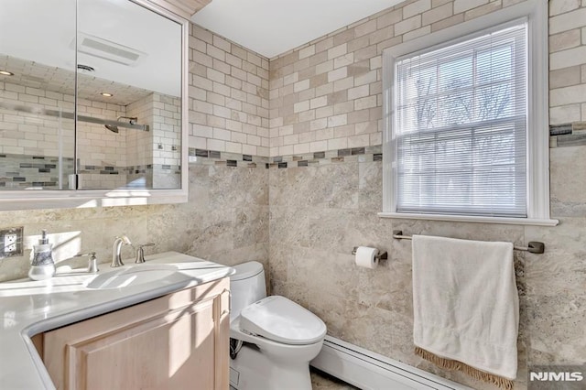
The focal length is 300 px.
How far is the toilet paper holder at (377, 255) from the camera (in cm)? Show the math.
Opposite edges: (352, 249), (388, 257)
Real size ~ 23.3 cm
Apparent size = sqrt((388 - 352)**2 + (257 - 249)**2) = 37 px
Distance = focal length * real size / apparent size = 300 * 23.3 / 37 = 188.9 cm
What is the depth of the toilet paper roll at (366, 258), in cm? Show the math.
Opposite edges: (354, 259), (377, 259)
Real size ~ 14.5 cm
Apparent size = 377 - 354 = 23 px
Distance = focal length * real size / apparent size = 300 * 14.5 / 23 = 189.1 cm
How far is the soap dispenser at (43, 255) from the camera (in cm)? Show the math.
Opposite edges: (44, 230), (35, 280)
Real size ~ 23.5 cm
Apparent size = sqrt((44 - 35)**2 + (280 - 230)**2) = 51 px
Distance = focal length * real size / apparent size = 300 * 23.5 / 51 = 138.2 cm
